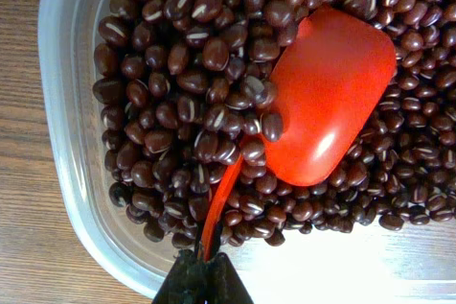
(1) What's the orange-red scoop at column 330, row 95's width?
Solution: Close to 3.5cm.
(2) What's the biggest dimension of the orange-red scoop at column 330, row 95?
Solution: Estimated 5.5cm.
